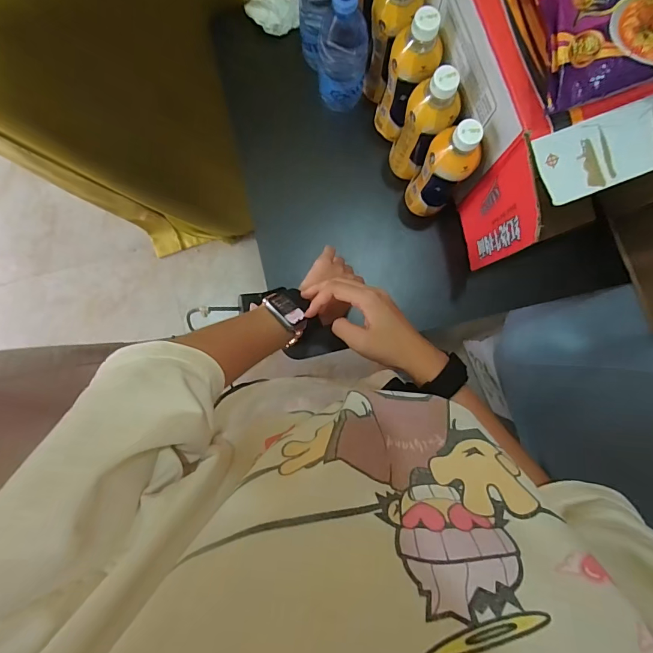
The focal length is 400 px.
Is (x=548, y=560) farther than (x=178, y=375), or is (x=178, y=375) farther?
(x=178, y=375)

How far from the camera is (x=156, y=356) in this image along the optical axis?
316mm

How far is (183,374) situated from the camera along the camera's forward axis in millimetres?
305

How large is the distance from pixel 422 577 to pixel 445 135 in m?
0.468

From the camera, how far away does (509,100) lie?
412 mm

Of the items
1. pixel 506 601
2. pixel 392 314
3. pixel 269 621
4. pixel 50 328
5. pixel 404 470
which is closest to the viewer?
pixel 269 621

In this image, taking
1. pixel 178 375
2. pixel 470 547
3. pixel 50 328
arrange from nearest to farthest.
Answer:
pixel 470 547
pixel 178 375
pixel 50 328

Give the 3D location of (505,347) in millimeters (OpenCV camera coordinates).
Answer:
(503, 60, 1138)

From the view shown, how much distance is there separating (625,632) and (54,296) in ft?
5.318

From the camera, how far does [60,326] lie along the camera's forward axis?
4.479 feet

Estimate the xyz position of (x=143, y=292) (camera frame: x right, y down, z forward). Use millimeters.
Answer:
(-624, -116, 1380)

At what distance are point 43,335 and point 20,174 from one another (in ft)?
1.831

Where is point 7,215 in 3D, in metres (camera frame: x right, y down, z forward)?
(-1.105, -0.384, 1.400)

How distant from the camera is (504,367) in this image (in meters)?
1.159

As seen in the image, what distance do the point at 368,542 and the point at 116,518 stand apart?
0.147 metres

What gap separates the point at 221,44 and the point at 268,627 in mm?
804

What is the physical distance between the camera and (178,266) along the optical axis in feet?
4.495

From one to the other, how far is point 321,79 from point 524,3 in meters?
0.300

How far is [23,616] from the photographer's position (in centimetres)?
16.8

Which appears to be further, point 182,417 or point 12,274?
point 12,274

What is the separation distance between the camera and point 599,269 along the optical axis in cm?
66.9

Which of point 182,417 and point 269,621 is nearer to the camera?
point 269,621

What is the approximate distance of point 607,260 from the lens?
0.661 m
